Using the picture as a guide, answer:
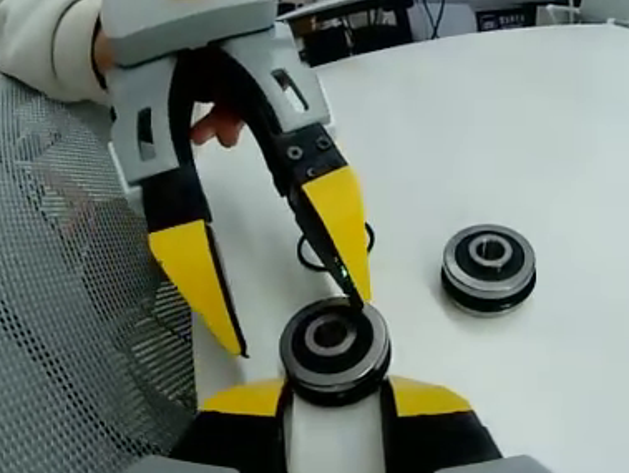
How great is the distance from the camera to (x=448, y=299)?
146 mm

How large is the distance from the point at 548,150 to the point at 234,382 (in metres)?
0.253

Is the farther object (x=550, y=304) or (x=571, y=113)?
(x=571, y=113)

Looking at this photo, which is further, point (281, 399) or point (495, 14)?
point (495, 14)

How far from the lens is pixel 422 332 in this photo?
13.8 centimetres

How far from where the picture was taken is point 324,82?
0.470 meters

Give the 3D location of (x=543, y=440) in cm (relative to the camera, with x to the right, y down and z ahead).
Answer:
(7.7, 7.2, 8.6)

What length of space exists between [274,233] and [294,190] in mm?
95

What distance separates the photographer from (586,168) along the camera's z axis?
185mm

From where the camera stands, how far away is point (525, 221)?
0.552ft

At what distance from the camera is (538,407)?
0.097m

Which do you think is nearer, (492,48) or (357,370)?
(357,370)

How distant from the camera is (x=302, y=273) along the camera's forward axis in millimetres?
185

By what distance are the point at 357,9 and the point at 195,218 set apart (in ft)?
2.350

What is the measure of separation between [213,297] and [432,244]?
0.115 m

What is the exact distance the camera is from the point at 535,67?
0.366 meters

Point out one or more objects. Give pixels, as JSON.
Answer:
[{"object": "loose black rubber ring", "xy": [304, 259]}]

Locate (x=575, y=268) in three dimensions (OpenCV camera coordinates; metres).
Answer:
(0.125, 0.017, 0.135)
